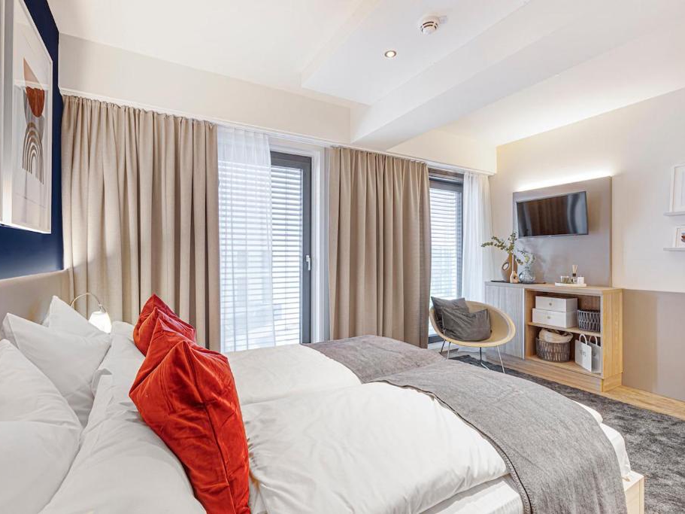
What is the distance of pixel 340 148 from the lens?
11.6 feet

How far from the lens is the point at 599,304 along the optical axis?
3578mm

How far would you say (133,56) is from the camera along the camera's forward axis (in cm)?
254

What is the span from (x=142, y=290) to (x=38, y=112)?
130 cm

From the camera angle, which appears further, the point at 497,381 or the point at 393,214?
the point at 393,214

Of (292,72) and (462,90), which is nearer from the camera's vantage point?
(462,90)

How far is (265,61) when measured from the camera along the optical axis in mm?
2666

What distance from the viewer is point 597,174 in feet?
12.0

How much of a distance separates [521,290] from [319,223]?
7.63 feet

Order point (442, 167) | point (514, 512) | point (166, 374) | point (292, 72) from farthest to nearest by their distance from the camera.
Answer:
point (442, 167)
point (292, 72)
point (514, 512)
point (166, 374)

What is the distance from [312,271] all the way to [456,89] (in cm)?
204

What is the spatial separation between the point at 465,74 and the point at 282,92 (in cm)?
163

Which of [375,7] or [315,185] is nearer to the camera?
[375,7]

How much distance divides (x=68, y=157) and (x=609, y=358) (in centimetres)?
471

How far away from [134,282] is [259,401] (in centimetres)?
164

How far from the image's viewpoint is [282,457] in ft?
3.33

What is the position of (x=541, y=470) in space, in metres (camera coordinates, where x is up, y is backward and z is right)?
(-0.68, -1.12, 0.63)

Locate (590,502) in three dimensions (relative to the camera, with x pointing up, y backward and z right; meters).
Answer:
(-0.80, -1.15, 0.80)

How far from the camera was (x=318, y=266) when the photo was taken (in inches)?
138

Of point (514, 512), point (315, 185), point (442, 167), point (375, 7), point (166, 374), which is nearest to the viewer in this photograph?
point (166, 374)

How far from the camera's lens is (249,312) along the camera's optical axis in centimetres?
309

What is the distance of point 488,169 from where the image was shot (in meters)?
4.57

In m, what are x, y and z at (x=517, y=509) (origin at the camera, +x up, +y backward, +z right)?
(-0.74, -1.04, 0.51)
